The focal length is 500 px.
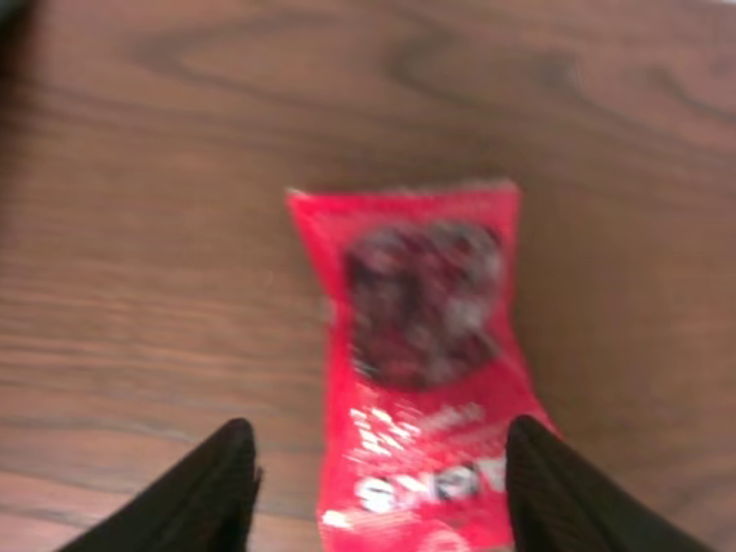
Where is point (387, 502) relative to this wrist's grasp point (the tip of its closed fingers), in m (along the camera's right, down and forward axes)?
(0.007, 0.062, 0.116)

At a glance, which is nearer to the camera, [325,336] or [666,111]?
[325,336]

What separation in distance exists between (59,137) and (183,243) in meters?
0.084

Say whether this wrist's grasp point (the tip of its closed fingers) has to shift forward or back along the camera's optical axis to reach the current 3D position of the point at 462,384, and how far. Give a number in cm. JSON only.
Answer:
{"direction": "forward", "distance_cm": 11.8}

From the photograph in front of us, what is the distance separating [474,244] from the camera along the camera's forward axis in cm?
22.7

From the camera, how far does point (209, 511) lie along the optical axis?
0.070 m

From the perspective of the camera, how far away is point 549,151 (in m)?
0.285

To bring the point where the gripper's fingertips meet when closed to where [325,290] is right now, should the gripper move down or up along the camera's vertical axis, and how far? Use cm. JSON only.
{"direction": "up", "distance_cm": 2.7}

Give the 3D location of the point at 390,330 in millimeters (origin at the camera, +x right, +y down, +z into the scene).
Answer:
(10, 23, 214)

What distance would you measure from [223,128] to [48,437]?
0.168 m

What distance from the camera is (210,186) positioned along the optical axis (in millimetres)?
254

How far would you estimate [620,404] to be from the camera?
0.835 ft

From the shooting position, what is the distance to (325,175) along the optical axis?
0.264 meters

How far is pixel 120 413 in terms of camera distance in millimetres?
223

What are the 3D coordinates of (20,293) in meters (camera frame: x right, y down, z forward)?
(-0.160, 0.008, 0.229)

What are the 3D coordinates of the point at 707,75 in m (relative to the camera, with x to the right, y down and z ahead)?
(0.220, -0.130, 0.315)

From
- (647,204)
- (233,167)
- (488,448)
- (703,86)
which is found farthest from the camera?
(703,86)

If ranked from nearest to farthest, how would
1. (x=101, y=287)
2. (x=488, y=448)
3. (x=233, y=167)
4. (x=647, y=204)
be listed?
(x=488, y=448), (x=101, y=287), (x=233, y=167), (x=647, y=204)

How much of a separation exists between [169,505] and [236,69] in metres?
0.258

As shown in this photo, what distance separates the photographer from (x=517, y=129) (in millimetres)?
286

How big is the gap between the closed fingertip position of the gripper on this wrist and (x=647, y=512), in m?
0.049

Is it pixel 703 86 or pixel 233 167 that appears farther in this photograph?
pixel 703 86

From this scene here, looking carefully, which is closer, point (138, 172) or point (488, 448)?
point (488, 448)

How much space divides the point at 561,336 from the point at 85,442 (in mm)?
233

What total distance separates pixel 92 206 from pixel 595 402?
271 millimetres

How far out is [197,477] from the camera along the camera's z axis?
2.71 inches

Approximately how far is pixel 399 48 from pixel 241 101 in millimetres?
98
